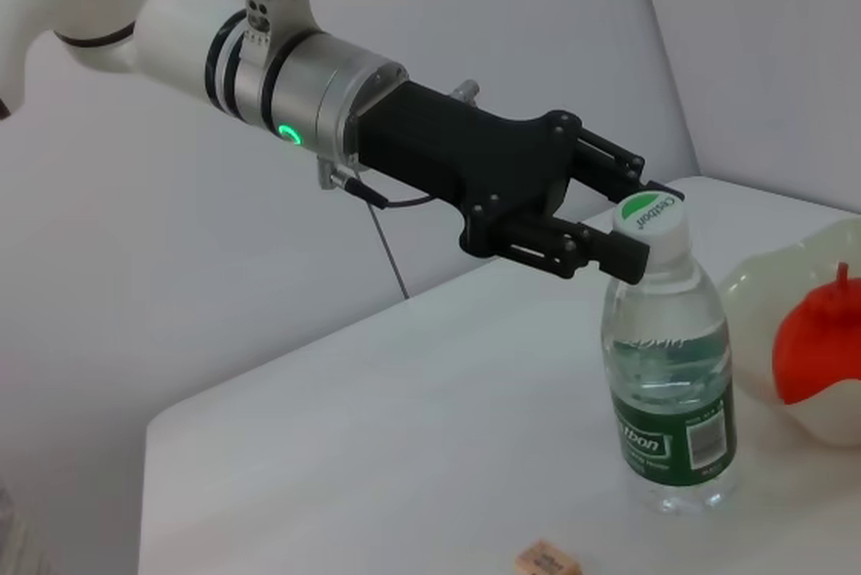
(1) With y measured upward from the image's bottom edge, which of the bottle at (x=665, y=327) or the eraser comes first when sorting by y ascending?
Solution: the eraser
(2) Turn the image upside down: which of the bottle at (x=665, y=327) or the eraser would now appear higher?
Solution: the eraser
(3) After mirroring the image left-to-right, is the bottle at (x=665, y=327) on the right or left side?
Solution: left
